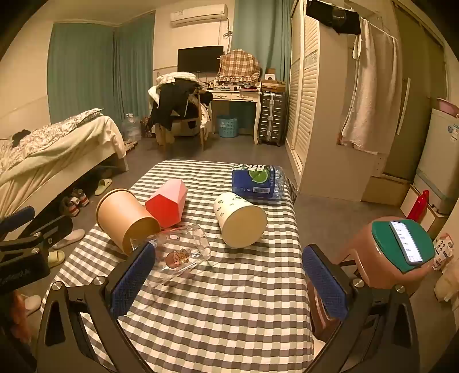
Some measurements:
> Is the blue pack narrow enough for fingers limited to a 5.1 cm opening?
No.
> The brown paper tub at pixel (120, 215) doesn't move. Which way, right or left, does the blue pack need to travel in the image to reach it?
left
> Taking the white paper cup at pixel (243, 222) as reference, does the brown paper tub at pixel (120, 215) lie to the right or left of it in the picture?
left
